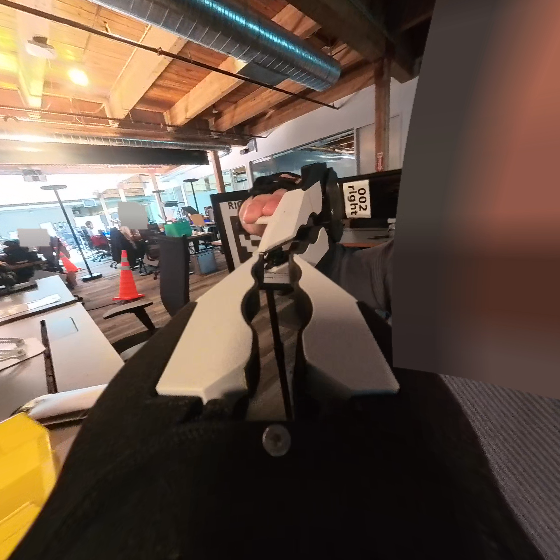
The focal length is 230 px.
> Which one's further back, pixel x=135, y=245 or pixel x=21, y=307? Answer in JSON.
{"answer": "pixel x=135, y=245"}
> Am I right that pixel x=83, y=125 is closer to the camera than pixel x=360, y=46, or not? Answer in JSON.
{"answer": false}
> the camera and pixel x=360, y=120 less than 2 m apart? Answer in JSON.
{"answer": false}
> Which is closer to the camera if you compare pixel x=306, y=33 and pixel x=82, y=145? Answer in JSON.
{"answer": "pixel x=306, y=33"}
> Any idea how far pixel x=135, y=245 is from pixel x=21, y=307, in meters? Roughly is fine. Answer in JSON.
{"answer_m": 3.8}
